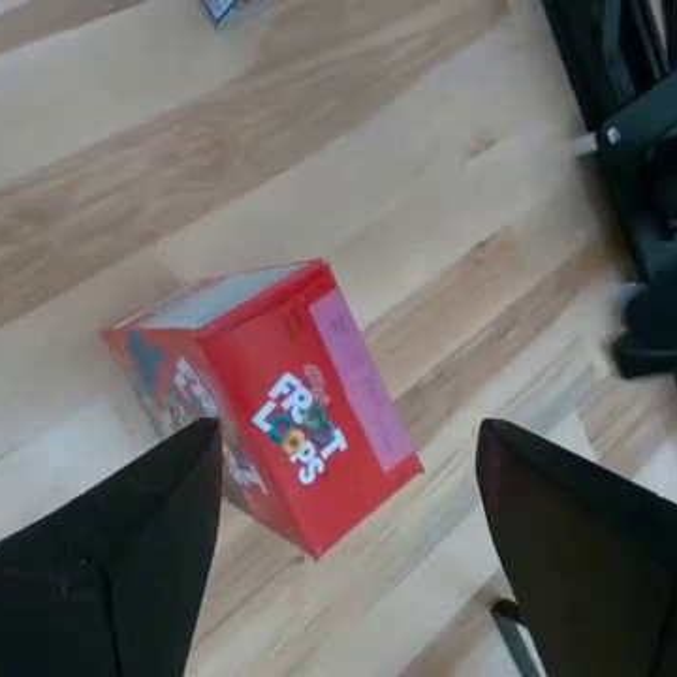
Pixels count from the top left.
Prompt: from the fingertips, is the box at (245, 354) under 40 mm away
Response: No.

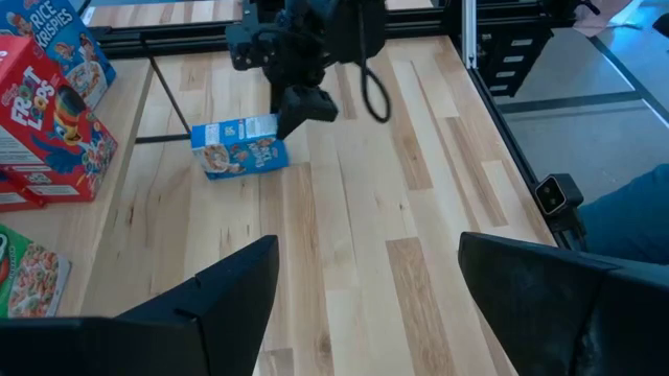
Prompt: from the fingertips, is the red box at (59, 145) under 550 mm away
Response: Yes.

